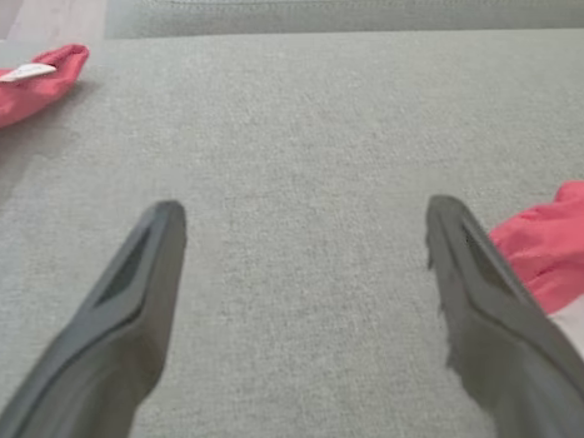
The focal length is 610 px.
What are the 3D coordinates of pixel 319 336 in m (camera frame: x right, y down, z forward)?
(0.011, 0.044, 0.237)

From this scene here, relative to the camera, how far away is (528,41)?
449 mm

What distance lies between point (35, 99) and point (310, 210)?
164 millimetres

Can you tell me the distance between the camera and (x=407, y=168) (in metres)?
0.311

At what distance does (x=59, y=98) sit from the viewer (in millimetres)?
359

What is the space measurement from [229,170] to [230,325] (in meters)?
0.094

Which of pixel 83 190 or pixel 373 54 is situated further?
pixel 373 54

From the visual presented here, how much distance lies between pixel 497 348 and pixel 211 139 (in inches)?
10.34

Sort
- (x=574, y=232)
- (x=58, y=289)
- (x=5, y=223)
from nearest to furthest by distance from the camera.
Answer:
(x=574, y=232) → (x=58, y=289) → (x=5, y=223)

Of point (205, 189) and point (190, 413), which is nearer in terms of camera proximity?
point (190, 413)

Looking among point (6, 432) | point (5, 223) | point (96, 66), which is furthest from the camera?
point (96, 66)

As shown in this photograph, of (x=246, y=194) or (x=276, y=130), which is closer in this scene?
(x=246, y=194)

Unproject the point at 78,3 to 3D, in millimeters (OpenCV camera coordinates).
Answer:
(-492, -497, 1369)

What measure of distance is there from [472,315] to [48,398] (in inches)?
2.12

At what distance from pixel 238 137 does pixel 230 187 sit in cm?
4.3

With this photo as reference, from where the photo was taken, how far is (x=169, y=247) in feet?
0.317

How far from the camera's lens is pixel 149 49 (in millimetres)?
426

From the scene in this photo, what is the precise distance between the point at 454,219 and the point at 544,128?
10.76 inches

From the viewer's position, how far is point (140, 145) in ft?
1.059

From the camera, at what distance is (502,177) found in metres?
0.308

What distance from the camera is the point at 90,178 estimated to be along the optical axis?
0.301 meters

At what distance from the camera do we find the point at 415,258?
266 mm

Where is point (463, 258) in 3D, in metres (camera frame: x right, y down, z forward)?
(0.025, 0.006, 0.091)
